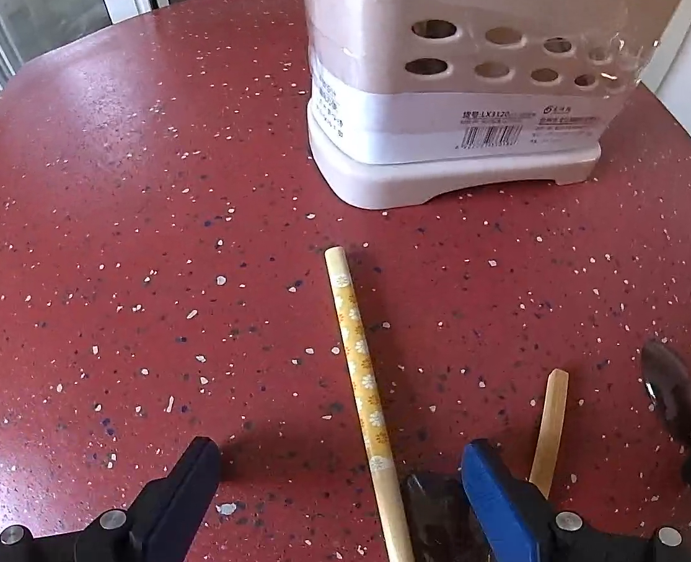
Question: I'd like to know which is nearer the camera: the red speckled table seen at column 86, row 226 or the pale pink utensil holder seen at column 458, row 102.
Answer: pale pink utensil holder

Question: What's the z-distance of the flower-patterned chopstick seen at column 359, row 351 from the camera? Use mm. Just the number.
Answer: 123

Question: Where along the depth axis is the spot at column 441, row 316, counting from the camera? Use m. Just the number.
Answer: 0.138

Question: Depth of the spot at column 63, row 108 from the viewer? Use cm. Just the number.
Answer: 23.6

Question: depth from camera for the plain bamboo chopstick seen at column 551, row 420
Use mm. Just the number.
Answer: 112

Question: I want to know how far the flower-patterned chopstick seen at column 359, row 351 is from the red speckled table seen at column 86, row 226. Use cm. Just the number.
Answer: 15.3

